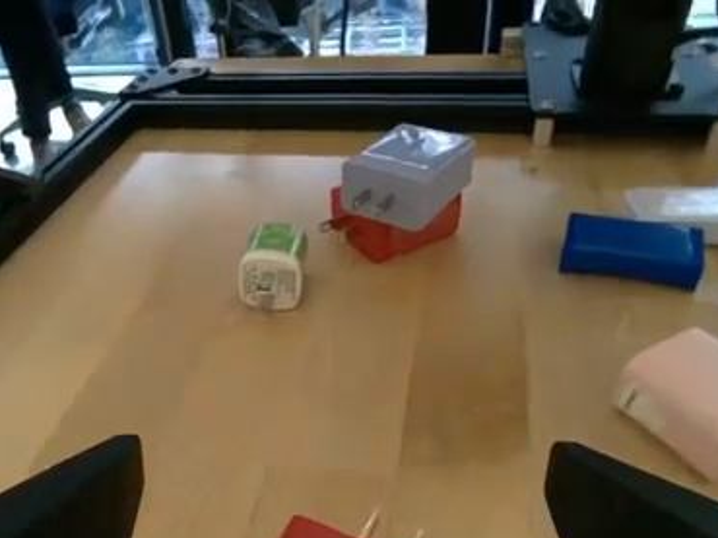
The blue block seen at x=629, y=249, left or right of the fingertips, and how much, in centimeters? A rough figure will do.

right 15 centimeters

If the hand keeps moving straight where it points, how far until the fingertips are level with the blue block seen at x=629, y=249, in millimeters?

201 millimeters

